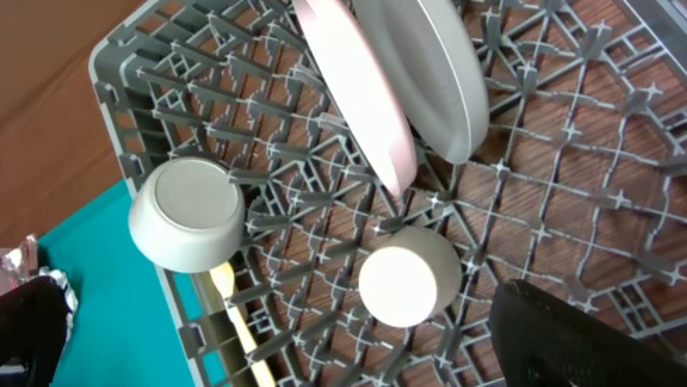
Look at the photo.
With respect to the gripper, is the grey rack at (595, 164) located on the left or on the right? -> Right
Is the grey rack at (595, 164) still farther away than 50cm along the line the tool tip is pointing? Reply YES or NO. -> NO
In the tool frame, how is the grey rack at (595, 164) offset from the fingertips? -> 25.7cm to the right; 10.3cm down; 25.5cm forward
